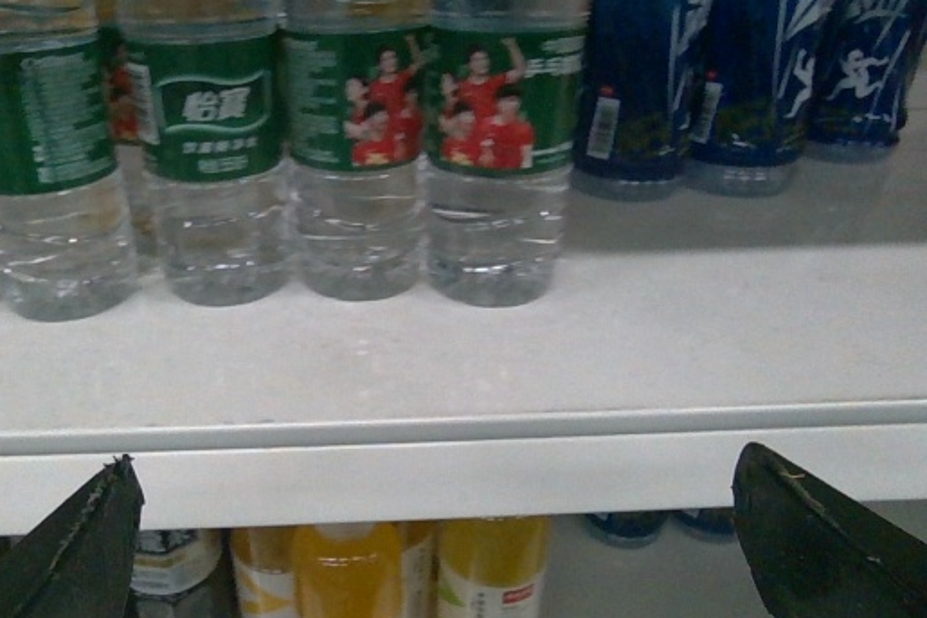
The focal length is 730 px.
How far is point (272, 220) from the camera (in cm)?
32.1
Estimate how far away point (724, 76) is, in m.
0.422
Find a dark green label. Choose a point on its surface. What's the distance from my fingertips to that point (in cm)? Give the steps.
Where the fingertips would meet: at (429, 494), depth ≈ 10.0 cm
Dark green label: at (29, 112), depth ≈ 27.1 cm
Forward = object depth − fingertip depth = 27.1 − 10.0 = 17.1 cm
Right of the fingertips ≈ -13.5 cm
Down from the fingertips ≈ -10.5 cm
Distance = √(forward² + right² + down²) = √(17.1² + (-13.5)² + (-10.5)²) = 24.2 cm
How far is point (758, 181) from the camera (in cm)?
43.6
